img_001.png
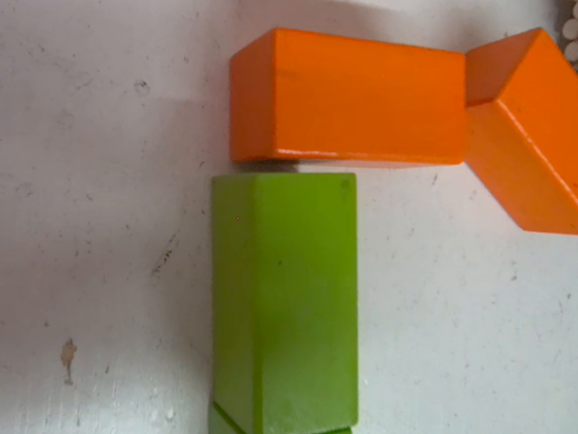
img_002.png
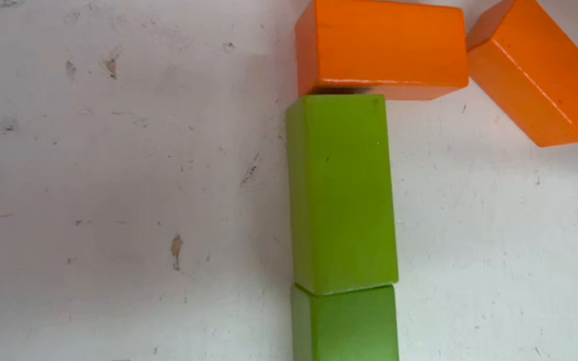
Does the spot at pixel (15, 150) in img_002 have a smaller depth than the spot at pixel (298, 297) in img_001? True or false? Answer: False.
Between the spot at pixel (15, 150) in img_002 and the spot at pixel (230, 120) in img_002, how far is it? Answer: 66 mm.
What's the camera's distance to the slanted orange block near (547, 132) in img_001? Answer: 168 mm.
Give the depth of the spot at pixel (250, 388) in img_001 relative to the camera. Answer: 126 mm.
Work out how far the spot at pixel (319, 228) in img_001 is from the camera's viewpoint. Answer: 131 mm.
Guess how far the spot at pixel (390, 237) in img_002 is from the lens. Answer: 157 mm.
